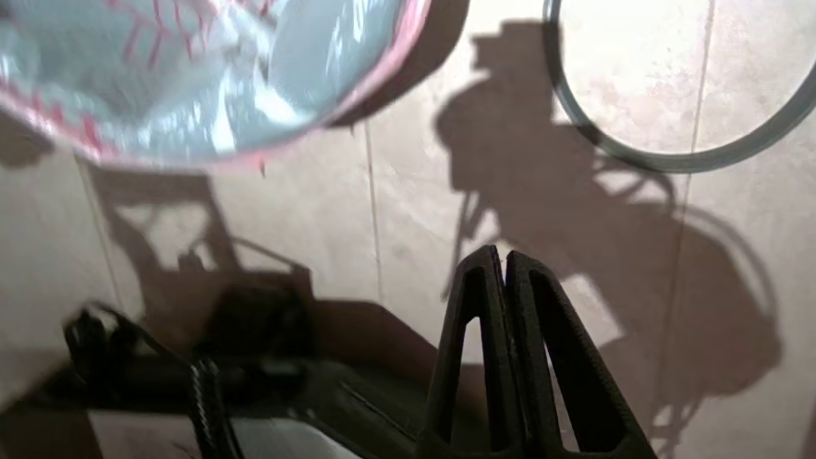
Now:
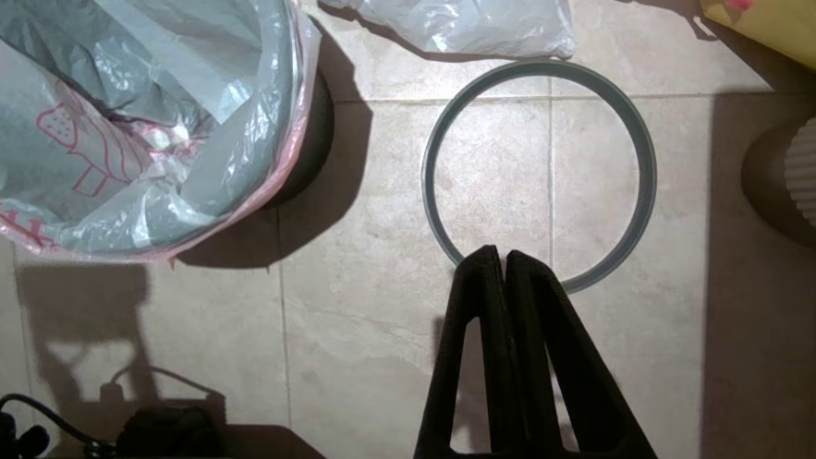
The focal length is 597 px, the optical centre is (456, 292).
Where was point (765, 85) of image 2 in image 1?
out of view
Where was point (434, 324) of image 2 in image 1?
[547, 198]
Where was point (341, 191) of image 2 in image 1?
[440, 32]
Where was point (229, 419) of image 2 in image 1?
[316, 293]
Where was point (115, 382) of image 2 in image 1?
[193, 252]
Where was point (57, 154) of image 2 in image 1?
[96, 11]
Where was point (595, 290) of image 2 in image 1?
[746, 164]
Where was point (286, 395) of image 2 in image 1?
[376, 270]
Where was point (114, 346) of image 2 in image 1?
[185, 211]
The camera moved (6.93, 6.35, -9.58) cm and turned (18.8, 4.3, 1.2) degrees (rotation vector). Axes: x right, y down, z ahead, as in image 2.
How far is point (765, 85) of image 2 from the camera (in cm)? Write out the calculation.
In image 1: out of view, so can't triangulate
Estimated depth ≈ 63.6 cm
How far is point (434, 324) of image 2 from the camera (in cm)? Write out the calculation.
In image 1: (547, 198)
Lens distortion: small
With the camera's turn undone = (547, 198) rotated by (-18.8, -4.3, -1.2) degrees = (501, 394)
Parallax in y = 394 − 324 = 70 px
Pixels from centre = 394 − 292 = 102 px
Depth = (focal length × move down − pixels from centre × move ahead) ÷ parallax = (597 × 6.35 − 102 × (-9.58)) ÷ 70 = (3790.95 − (-977.16)) ÷ 70 = 4768.11 ÷ 70 = 68.1 cm
